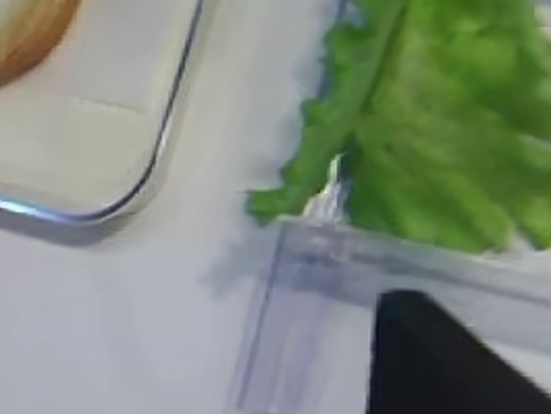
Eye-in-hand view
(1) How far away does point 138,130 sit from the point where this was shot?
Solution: 0.366 meters
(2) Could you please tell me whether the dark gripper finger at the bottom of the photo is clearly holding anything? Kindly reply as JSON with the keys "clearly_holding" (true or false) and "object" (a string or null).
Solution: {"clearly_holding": false, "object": null}
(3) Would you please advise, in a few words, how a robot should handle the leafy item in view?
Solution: Grip gently to avoid bruising.
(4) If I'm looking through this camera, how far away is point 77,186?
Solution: 0.369 meters
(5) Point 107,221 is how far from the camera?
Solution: 0.363 meters
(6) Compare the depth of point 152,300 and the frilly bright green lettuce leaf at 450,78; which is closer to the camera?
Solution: the frilly bright green lettuce leaf at 450,78
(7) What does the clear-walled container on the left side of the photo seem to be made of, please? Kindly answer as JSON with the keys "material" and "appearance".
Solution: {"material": "glass or clear plastic", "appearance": "transparent with a shiny rim"}
